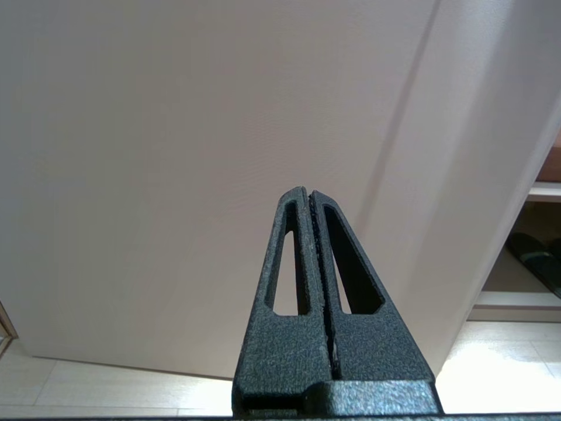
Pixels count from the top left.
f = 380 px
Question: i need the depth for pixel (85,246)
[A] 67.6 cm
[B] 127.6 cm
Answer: A

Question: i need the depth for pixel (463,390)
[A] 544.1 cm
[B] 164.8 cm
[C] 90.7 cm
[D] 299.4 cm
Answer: C

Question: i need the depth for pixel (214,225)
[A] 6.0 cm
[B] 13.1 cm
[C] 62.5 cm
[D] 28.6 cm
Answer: C

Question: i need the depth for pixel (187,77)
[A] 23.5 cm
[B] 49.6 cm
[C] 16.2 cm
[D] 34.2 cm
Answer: B

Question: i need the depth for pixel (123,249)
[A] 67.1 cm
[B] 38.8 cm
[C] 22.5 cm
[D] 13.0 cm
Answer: A

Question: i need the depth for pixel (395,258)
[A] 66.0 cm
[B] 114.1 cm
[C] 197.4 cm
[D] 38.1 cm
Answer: A

